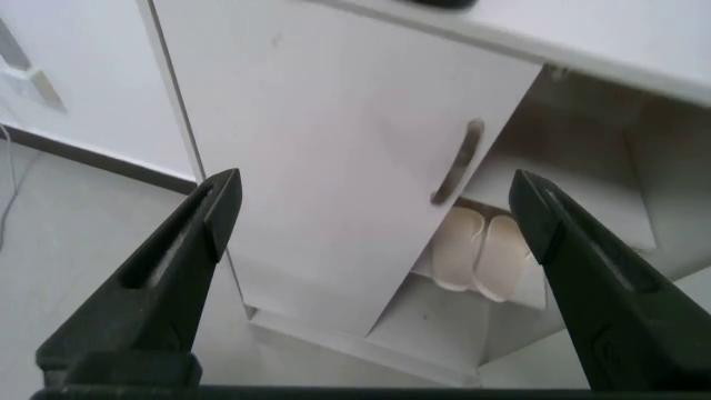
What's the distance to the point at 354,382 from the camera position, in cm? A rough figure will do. 80
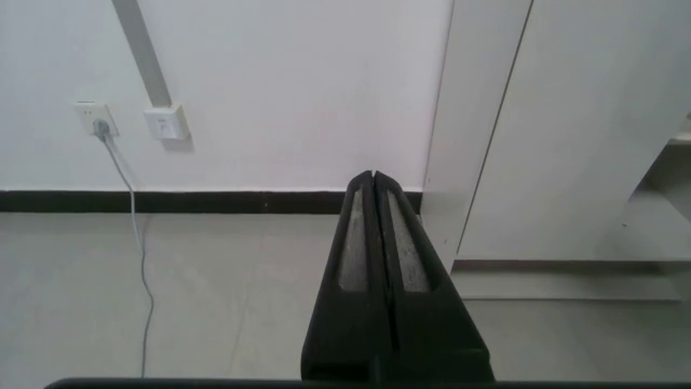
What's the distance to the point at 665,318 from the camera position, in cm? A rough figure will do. 73
